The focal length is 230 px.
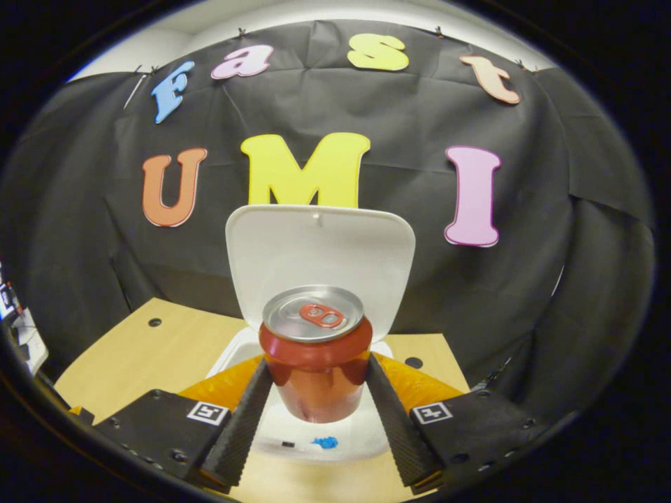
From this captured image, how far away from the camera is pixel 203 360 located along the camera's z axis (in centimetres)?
47.3

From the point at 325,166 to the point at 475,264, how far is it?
0.52 metres

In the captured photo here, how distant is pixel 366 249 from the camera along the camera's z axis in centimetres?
21.8

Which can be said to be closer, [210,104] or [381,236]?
[381,236]

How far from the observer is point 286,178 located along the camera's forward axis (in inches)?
21.92

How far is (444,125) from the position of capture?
0.47m

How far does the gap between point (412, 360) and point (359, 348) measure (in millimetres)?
590

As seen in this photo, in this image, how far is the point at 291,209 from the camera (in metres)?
0.20

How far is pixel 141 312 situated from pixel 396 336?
96.4 cm

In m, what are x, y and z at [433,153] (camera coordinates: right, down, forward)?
(0.261, -0.295, 0.498)

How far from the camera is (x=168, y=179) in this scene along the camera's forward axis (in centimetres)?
56.6

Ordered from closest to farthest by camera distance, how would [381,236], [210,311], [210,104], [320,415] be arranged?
[320,415] → [381,236] → [210,104] → [210,311]

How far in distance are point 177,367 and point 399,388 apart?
2.081 feet

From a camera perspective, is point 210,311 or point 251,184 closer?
point 251,184

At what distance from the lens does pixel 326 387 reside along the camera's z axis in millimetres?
99

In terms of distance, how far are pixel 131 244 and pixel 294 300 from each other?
944 millimetres

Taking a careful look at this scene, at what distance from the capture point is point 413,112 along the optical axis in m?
0.47

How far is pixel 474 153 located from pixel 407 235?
0.49m

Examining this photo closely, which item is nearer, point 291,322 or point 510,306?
point 291,322

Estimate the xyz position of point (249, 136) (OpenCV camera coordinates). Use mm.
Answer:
(-240, -378, 527)

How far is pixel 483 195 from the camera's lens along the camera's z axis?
19.00 inches

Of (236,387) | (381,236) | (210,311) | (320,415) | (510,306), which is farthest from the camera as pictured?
(210,311)

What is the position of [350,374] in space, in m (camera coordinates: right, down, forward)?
(0.009, 0.076, 0.104)
